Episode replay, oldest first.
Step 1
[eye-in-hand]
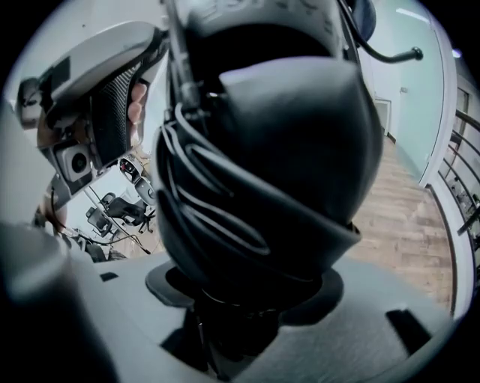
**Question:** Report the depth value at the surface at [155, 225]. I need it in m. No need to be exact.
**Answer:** 1.7 m.

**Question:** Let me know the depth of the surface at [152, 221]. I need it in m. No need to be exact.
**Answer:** 1.8 m.

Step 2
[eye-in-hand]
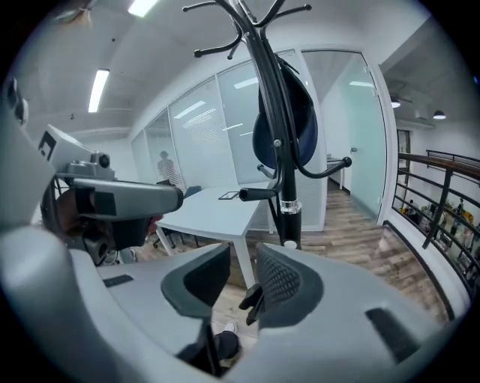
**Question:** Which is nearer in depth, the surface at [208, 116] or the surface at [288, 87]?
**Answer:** The surface at [288, 87].

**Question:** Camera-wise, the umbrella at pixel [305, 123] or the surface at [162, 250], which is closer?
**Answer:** The umbrella at pixel [305, 123].

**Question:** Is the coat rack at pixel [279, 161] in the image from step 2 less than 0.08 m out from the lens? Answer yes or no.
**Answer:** No.

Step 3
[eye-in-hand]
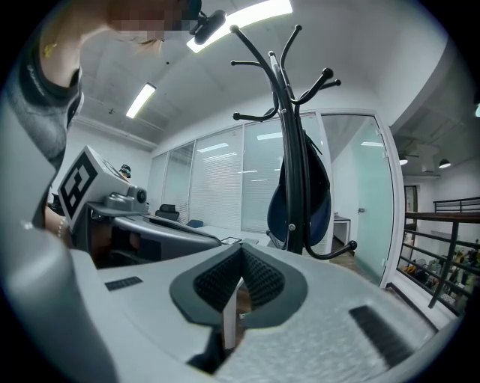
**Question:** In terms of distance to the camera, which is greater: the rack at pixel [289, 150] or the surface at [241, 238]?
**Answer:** The surface at [241, 238].

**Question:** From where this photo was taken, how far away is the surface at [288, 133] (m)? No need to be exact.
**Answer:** 0.2 m.

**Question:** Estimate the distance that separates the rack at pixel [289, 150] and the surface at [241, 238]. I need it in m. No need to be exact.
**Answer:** 1.1 m.

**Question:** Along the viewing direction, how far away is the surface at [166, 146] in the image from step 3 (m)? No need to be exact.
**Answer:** 2.6 m.

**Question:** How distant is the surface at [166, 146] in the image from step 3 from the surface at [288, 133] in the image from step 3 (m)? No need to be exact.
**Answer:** 3.3 m.

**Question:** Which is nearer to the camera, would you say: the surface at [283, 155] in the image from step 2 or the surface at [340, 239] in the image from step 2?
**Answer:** The surface at [283, 155] in the image from step 2.

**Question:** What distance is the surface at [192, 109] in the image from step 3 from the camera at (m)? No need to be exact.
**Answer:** 2.3 m.

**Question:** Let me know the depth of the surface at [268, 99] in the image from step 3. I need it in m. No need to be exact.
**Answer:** 1.5 m.

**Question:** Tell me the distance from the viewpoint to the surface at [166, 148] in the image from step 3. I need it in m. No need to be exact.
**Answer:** 2.5 m.

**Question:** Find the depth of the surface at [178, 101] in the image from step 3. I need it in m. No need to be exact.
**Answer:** 2.1 m.

